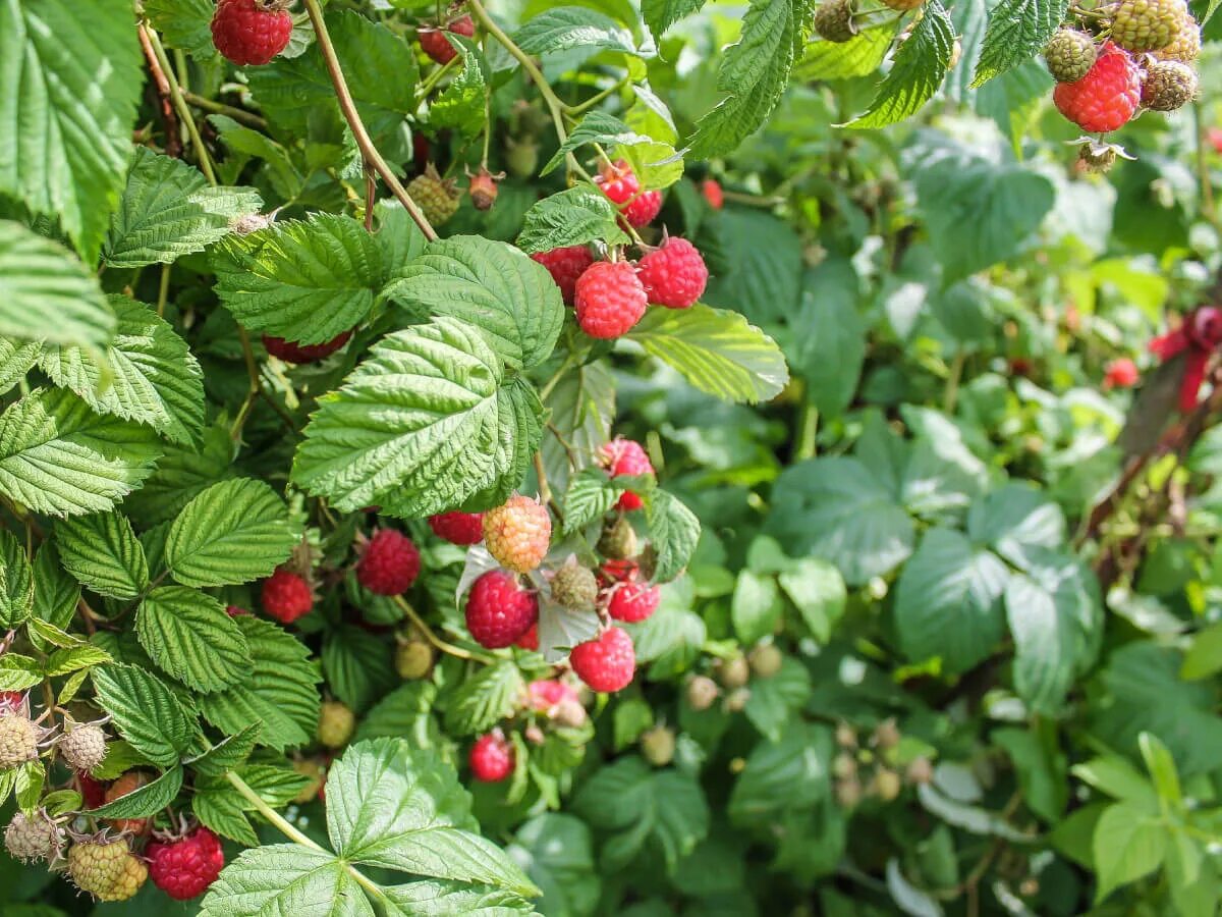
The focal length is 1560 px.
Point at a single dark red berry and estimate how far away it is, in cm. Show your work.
Location: (303, 349)
Opposite edges: (267, 349), (347, 341)
Apparent span = sqrt((347 - 267)**2 + (349 - 341)**2) = 80 px
Actual span ~ 2.2 cm
Distance = focal length * actual span / apparent span = 1560 * 2.2 / 80 = 42.9 cm
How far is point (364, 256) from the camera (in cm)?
39.2
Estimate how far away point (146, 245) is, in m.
0.385
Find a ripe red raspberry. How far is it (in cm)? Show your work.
Location: (1102, 93)
Opposite edges: (1070, 120), (1134, 63)
Apparent span = sqrt((1134 - 1070)**2 + (120 - 63)**2) = 86 px
Actual span ~ 2.1 cm
Distance = focal length * actual span / apparent span = 1560 * 2.1 / 86 = 38.1 cm
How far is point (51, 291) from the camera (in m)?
0.296
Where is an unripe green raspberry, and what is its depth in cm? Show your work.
Location: (106, 869)
Opposite edges: (68, 856), (143, 881)
Apparent span = sqrt((143 - 68)**2 + (881 - 856)**2) = 79 px
Actual span ~ 1.9 cm
Distance = focal length * actual span / apparent span = 1560 * 1.9 / 79 = 37.5 cm
